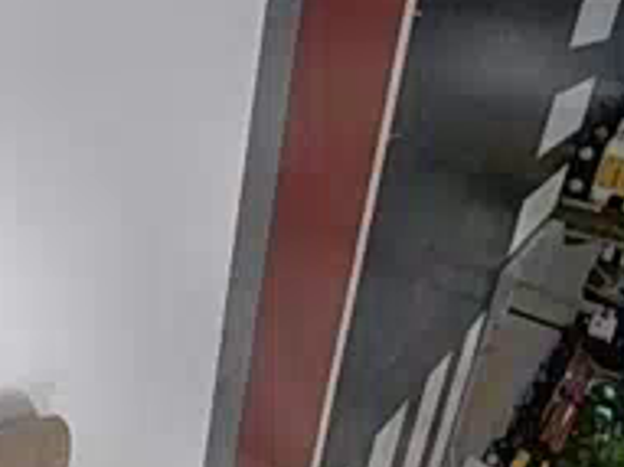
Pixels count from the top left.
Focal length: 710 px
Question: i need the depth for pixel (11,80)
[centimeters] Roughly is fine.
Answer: The camera is 35 cm from pixel (11,80).

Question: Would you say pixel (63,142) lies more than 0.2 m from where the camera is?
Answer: yep

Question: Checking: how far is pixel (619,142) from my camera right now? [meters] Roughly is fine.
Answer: Roughly 8.38 m.

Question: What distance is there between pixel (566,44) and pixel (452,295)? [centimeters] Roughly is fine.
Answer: I get 232 cm.

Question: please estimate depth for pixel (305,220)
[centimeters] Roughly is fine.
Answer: Around 267 cm.

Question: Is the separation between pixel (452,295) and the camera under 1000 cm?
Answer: yep

